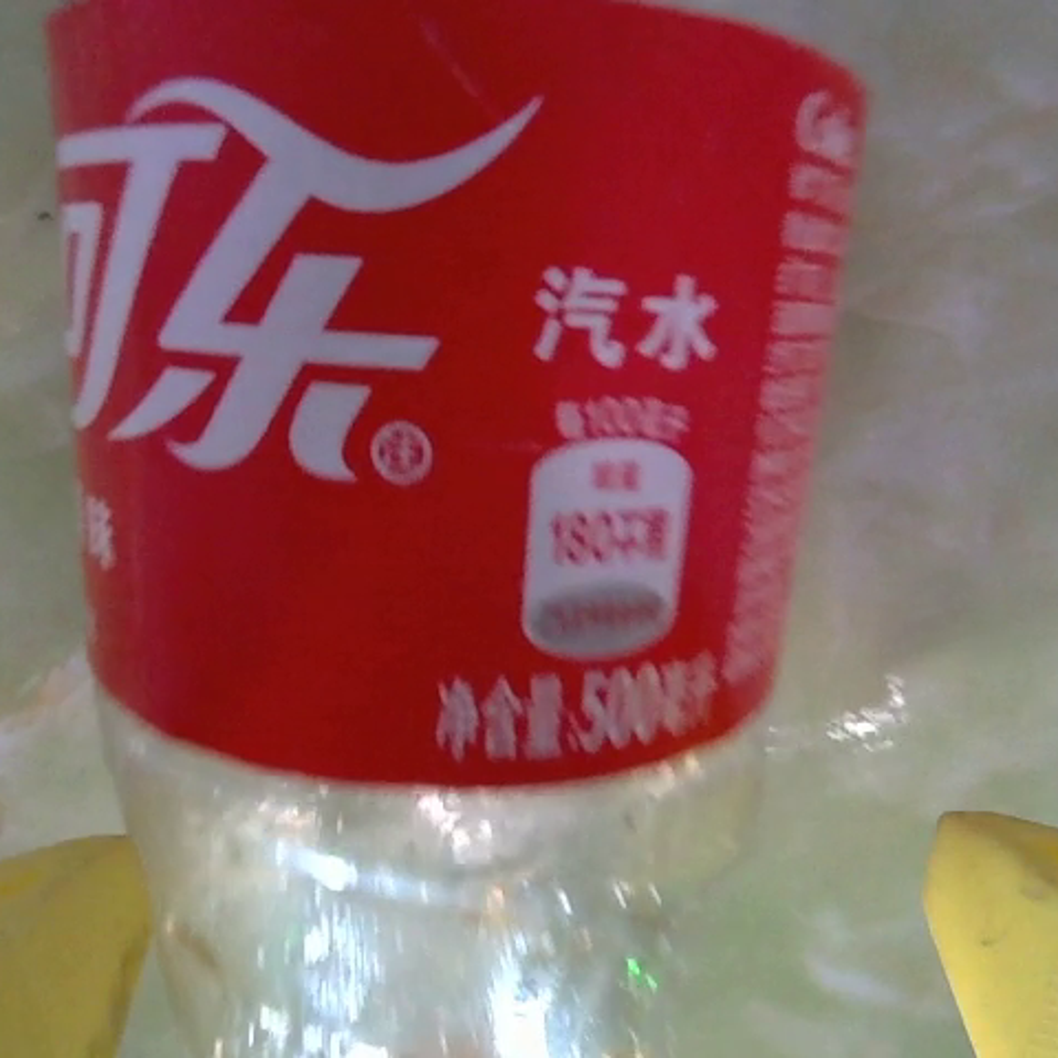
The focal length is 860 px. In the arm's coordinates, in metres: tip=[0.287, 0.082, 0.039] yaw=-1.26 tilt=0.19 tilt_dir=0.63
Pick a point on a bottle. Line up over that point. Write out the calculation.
Bottle: pixel (452, 296)
Spot straight below the gripper: (546, 735)
Error right in the image ≈ -0.002 m
Error up in the image ≈ 0.059 m
Image right, in the arm's axes = (cos(yaw), sin(yaw)) = (cos(-1.26), sin(-1.26)) = (0.306, -0.952)
Image up, in the arm's axes = (-sin(yaw), cos(yaw)) = (0.952, 0.306)
Move = error right × image right + error up × image up = -0.002 × (0.306, -0.952) + 0.059 × (0.952, 0.306) = (0.056, 0.020) m
New position = tip + move = (0.287, 0.082) + (0.056, 0.020) = (0.343, 0.102) m
Distance to move = √(0.056² + 0.020²) = 0.059 m
Lined up already (within 0.02 m)? 0.059 ≥ 0.02, so no
